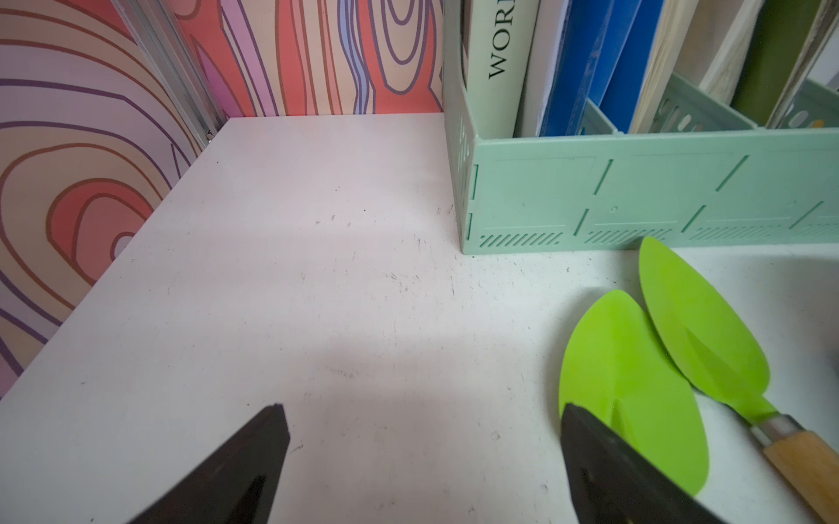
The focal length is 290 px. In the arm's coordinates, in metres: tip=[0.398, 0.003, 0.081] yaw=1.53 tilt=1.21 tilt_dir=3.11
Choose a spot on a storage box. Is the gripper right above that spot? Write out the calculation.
Storage box: at (715, 180)
Going straight down, the gripper lands at: (424, 466)
Gap right in the image ~ 0.183 m
Gap up in the image ~ 0.130 m
Image right, in the arm's axes = (cos(yaw), sin(yaw)) = (cos(1.53), sin(1.53)) = (0.041, 0.999)
Image up, in the arm's axes = (-sin(yaw), cos(yaw)) = (-0.999, 0.041)
Move = gap right * image right + gap up * image up = 0.183 * (0.041, 0.999) + 0.130 * (-0.999, 0.041) = (-0.122, 0.188) m
Target = tip + move = (0.398, 0.003) + (-0.122, 0.188) = (0.276, 0.191) m
Length of the move = sqrt((-0.122)**2 + 0.188**2) = 0.224 m
Lined up (within 0.02 m)? 0.224 >= 0.02, so no
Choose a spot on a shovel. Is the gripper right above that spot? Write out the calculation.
Shovel: at (622, 379)
Going straight down, the gripper lands at: (424, 466)
Gap right in the image ~ 0.112 m
Gap up in the image ~ 0.038 m
Image right, in the arm's axes = (cos(yaw), sin(yaw)) = (cos(1.53), sin(1.53)) = (0.041, 0.999)
Image up, in the arm's axes = (-sin(yaw), cos(yaw)) = (-0.999, 0.041)
Move = gap right * image right + gap up * image up = 0.112 * (0.041, 0.999) + 0.038 * (-0.999, 0.041) = (-0.033, 0.113) m
Target = tip + move = (0.398, 0.003) + (-0.033, 0.113) = (0.365, 0.116) m
Length of the move = sqrt((-0.033)**2 + 0.113**2) = 0.118 m
Lined up (within 0.02 m)? 0.118 >= 0.02, so no
